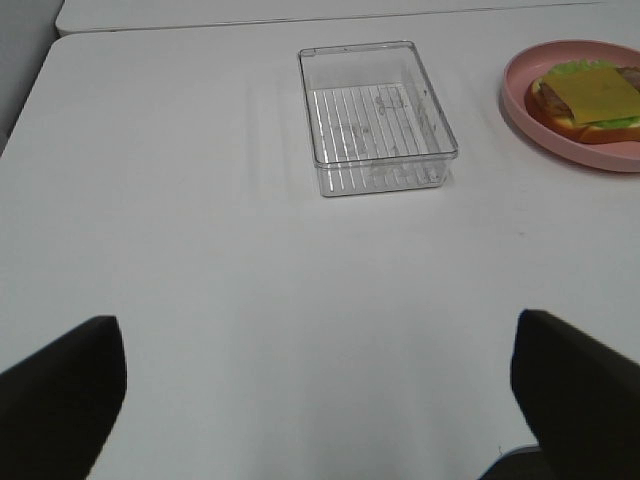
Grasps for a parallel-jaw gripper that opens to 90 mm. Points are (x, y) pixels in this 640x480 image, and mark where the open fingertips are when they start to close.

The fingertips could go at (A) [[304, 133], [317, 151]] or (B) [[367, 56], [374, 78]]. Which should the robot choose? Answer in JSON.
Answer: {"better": "B", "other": "too_narrow"}

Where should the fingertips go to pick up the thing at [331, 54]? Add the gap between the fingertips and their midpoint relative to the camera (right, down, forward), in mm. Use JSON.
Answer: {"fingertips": [[400, 104], [440, 92]], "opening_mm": 50, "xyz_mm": [112, -130, 539]}

